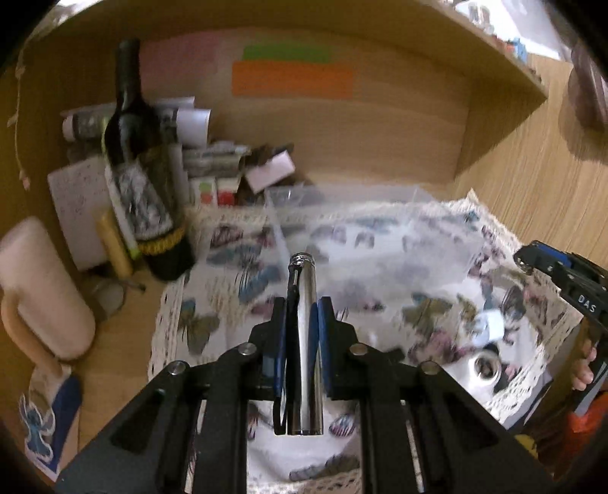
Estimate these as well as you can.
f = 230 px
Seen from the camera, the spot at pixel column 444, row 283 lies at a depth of 271 mm.
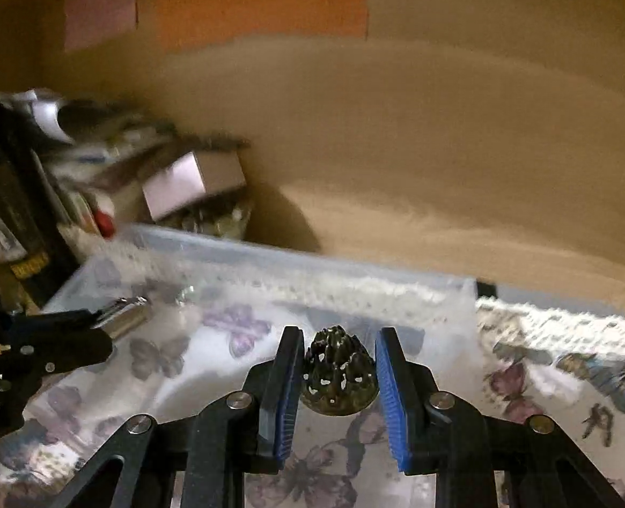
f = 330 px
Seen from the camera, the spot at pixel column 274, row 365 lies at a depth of 97 mm.
